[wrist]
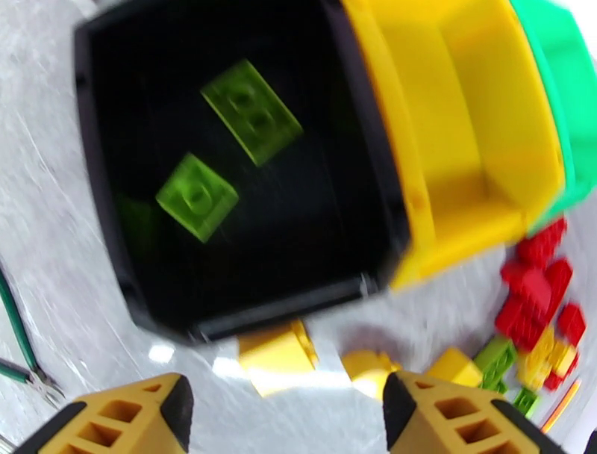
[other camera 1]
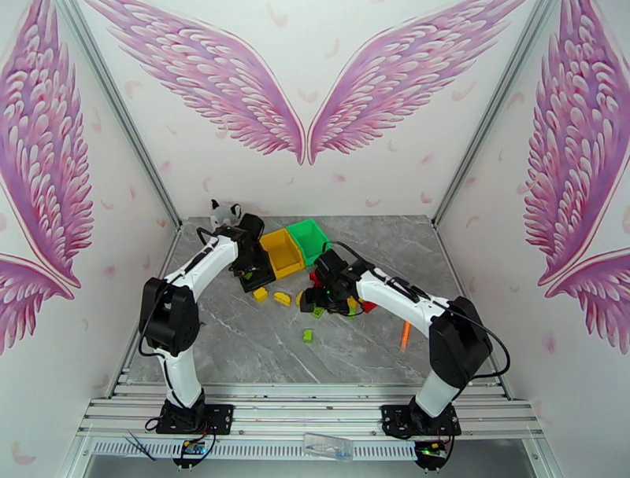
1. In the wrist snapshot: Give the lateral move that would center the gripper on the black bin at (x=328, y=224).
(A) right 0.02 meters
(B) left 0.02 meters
(A) right 0.02 meters
